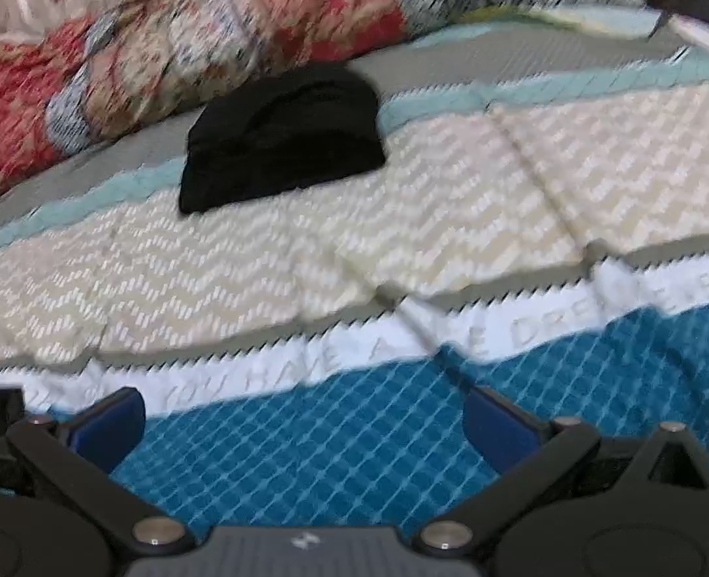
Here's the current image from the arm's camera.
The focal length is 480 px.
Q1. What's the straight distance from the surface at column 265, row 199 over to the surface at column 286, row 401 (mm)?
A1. Around 253 mm, point to point.

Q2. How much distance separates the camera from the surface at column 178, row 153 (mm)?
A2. Approximately 606 mm.

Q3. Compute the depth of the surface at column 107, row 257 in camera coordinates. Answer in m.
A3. It's roughly 0.446 m from the lens.

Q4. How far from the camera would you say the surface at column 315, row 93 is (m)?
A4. The surface at column 315, row 93 sits about 0.474 m away.

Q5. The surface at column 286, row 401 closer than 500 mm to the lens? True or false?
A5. True

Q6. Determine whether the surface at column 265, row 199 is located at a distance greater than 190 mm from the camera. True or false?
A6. True

